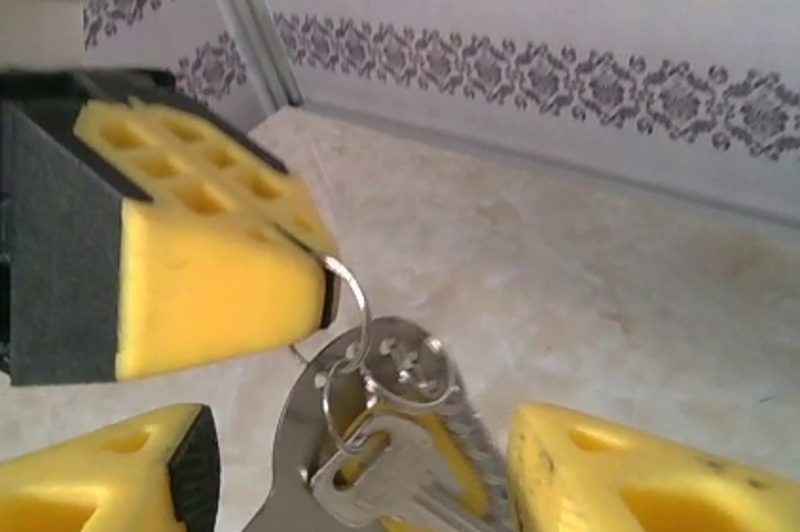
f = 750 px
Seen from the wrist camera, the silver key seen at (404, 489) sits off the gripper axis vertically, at 4 centimetres down.
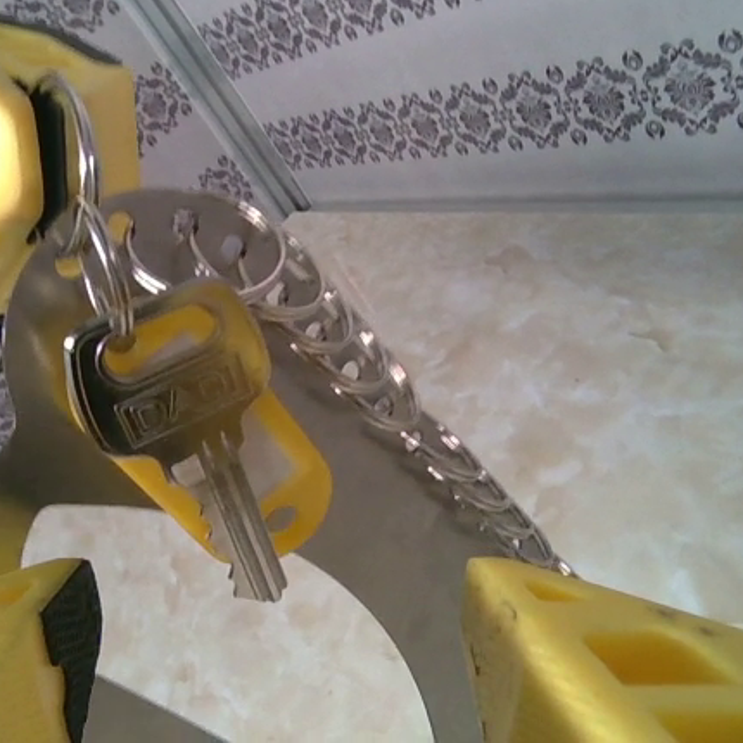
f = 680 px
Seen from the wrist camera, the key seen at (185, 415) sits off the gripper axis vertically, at 2 centimetres up.
